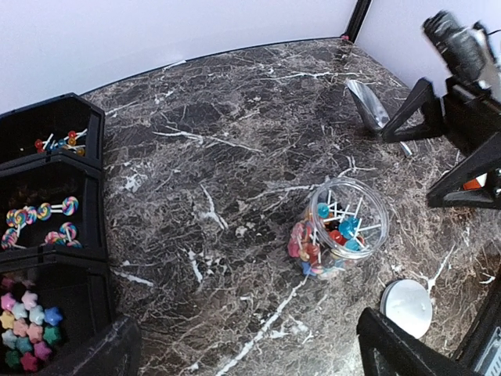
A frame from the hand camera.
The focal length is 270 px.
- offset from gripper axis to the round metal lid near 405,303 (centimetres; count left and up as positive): -21, -16
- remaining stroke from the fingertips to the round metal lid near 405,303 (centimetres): 14
